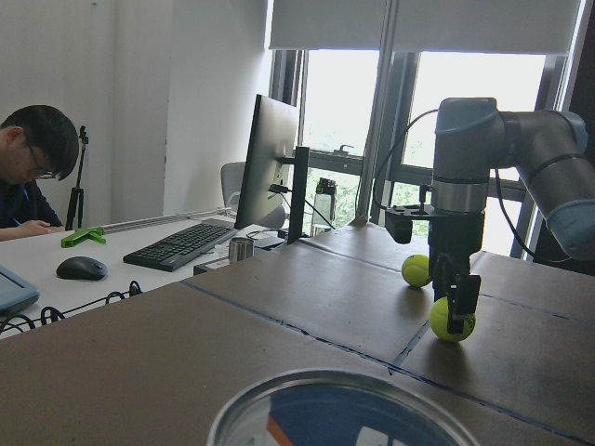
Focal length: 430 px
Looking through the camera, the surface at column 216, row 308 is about 67.6 centimetres away.
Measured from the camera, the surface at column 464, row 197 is 57.6 centimetres away.
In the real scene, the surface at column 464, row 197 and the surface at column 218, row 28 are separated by 225.0 centimetres, point to point.
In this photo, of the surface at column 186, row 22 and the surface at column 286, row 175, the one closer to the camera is the surface at column 286, row 175.
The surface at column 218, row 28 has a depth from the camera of 243.6 centimetres.
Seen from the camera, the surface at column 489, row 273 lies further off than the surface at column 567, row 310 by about 18.7 centimetres.
